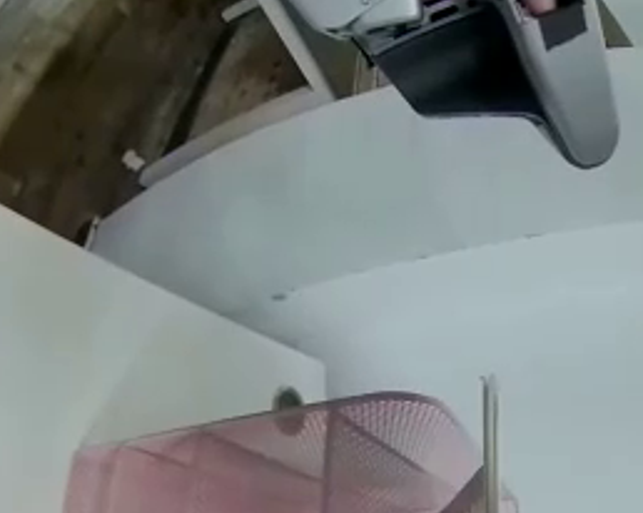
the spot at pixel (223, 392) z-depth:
438 mm
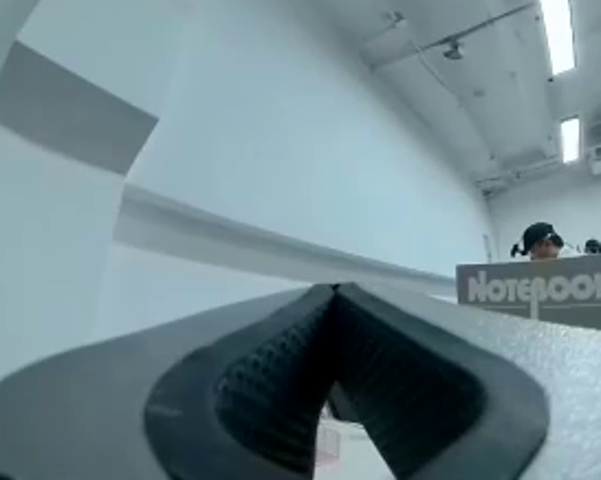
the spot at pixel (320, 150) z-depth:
1743 mm
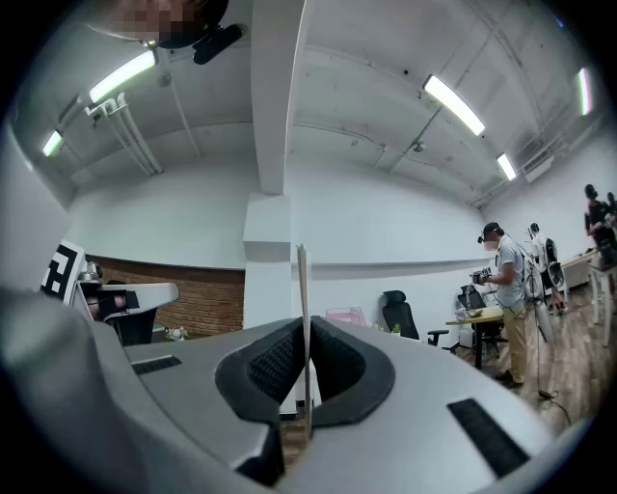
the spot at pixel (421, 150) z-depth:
1546 mm
